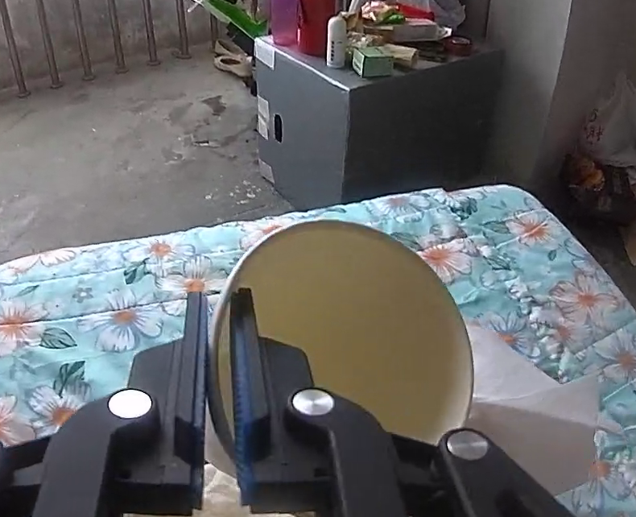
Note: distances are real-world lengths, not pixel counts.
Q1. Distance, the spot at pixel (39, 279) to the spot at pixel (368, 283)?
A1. 36.8 centimetres.

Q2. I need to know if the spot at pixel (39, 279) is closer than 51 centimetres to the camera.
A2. Yes.

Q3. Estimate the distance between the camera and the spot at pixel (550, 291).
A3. 42.9 centimetres.

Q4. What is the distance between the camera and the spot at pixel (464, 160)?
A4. 129.8 centimetres.

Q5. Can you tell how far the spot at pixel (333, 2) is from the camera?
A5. 94.3 centimetres.

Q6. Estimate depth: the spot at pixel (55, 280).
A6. 39.1 centimetres.

